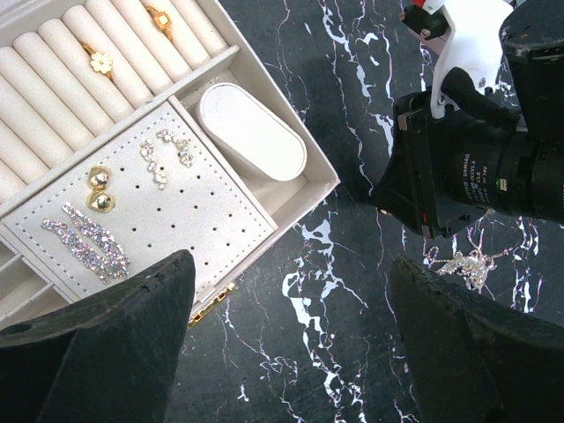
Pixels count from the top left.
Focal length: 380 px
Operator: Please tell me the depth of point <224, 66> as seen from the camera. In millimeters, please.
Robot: Roughly 230 mm.
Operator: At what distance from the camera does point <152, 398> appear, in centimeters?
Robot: It's 10.7 cm away.
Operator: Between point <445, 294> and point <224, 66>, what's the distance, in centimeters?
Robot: About 18.9 cm apart.
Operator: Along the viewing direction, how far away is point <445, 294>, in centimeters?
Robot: It's roughly 9.5 cm from the lens.
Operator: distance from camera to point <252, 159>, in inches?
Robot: Depth: 8.7 in.
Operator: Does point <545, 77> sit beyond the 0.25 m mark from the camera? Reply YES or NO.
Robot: NO
